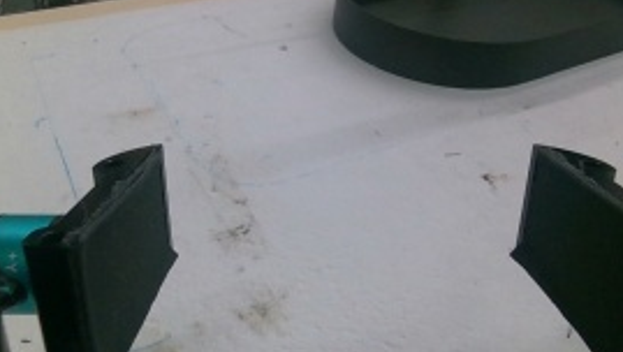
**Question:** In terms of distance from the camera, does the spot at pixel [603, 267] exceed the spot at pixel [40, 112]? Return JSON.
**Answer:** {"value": false}

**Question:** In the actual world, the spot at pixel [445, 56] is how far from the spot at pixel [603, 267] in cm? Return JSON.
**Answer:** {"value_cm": 22.2}

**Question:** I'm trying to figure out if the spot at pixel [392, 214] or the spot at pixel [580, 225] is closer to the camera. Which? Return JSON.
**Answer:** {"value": "spot at pixel [580, 225]"}

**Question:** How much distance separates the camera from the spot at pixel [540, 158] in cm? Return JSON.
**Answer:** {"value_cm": 9.9}

